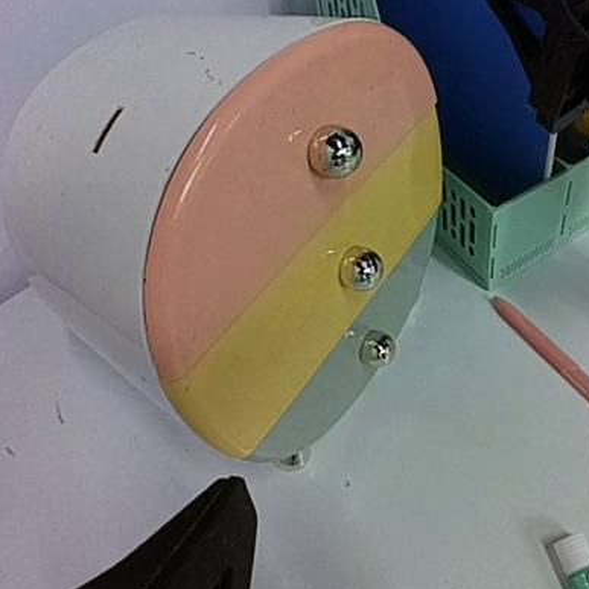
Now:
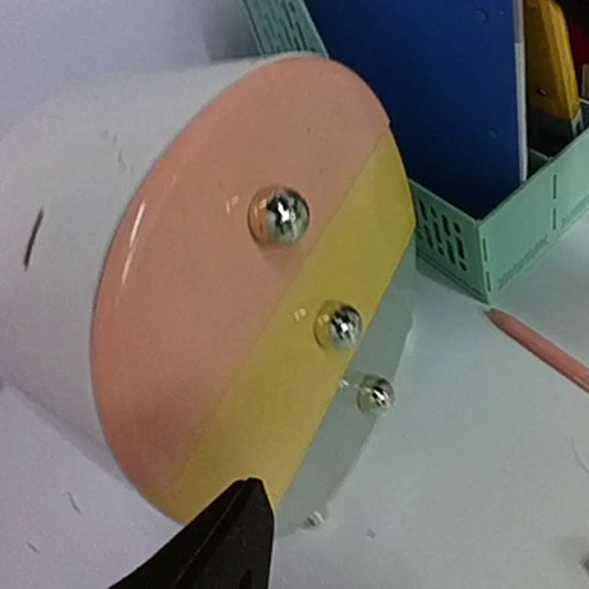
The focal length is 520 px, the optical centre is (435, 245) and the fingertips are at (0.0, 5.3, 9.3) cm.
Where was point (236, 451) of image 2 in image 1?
[248, 360]
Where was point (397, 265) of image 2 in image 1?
[421, 229]
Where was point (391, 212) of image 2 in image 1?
[424, 180]
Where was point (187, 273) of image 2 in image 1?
[248, 182]
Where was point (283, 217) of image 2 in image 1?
[340, 151]
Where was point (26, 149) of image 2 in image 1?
[108, 58]
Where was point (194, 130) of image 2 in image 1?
[279, 60]
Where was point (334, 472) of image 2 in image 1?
[324, 414]
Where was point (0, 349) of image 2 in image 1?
[42, 235]
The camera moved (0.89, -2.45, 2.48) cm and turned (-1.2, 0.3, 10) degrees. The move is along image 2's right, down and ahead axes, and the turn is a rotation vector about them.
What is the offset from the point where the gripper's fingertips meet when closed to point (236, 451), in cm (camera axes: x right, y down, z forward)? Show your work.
In image 1: (248, 360)
Lens distortion: too large to triangulate
Depth ≈ 19.3 cm
Right of the camera ≈ -8.2 cm
Down from the camera ≈ 8.5 cm
Offset = (right, down, depth) − fingertips = (-8.2, 8.5, 19.3) − (0.0, 5.3, 9.3) = (-8.2, 3.2, 10.0) cm
Would closing now pinch that exact spot? no
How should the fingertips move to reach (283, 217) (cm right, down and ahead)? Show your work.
In image 1: (340, 151)
Lens distortion: small
Corrected for the turn = (340, 151) rotated by (1.2, -0.3, -10) degrees = (321, 158)
Disparity in y = 158 − 217 = -59 px
Pixels from centre = 158 − 245 = -87 px
Depth = (focal length × move down − pixels from centre × move ahead) ÷ disparity = (520 × (-2.45) − (-87) × 2.48) ÷ (-59) = (-1274 − (-215.76)) ÷ (-59) = -1058.24 ÷ (-59) = 17.9 cm
Right of the camera ≈ -5.4 cm
Down from the camera ≈ -1.0 cm
Offset = (right, down, depth) − fingertips = (-5.4, -1.0, 17.9) − (0.0, 5.3, 9.3) = (-5.4, -6.3, 8.6) cm
Would closing now pinch that exact spot? no
